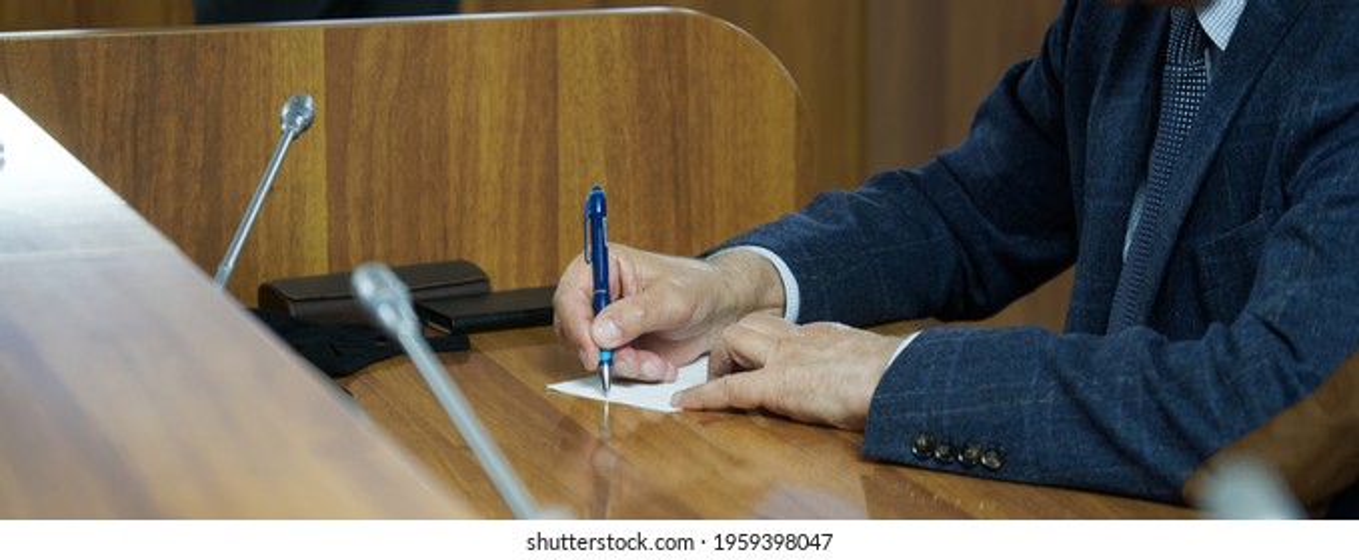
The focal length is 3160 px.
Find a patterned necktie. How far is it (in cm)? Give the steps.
Pixel: (1163, 161)
Opposite edges: (1119, 329), (1191, 13)
Size in pixels = sqrt((1191 - 1119)^2 + (329 - 13)^2) = 324 px
True size ≈ 21.8 cm
Depth = focal length * true size / size in pixels = 3160 * 21.8 / 324 = 212.6 cm
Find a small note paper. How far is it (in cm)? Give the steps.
Pixel: (639, 389)
Opposite edges: (549, 389), (707, 379)
Size in pixels = sqrt((707 - 549)^2 + (389 - 379)^2) = 158 px
True size ≈ 10.5 cm
Depth = focal length * true size / size in pixels = 3160 * 10.5 / 158 = 210.0 cm
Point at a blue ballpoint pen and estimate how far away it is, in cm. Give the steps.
Pixel: (599, 267)
Opposite edges: (595, 187), (607, 397)
Size in pixels = sqrt((607 - 595)^2 + (397 - 187)^2) = 210 px
True size ≈ 14.3 cm
Depth = focal length * true size / size in pixels = 3160 * 14.3 / 210 = 215.2 cm
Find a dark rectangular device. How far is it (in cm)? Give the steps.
Pixel: (489, 311)
Opposite edges: (421, 317), (551, 305)
Size in pixels = sqrt((551 - 421)^2 + (317 - 305)^2) = 131 px
True size ≈ 9.6 cm
Depth = focal length * true size / size in pixels = 3160 * 9.6 / 131 = 231.6 cm
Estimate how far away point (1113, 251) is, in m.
2.196
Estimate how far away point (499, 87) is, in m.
2.538
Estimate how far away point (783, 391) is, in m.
2.003
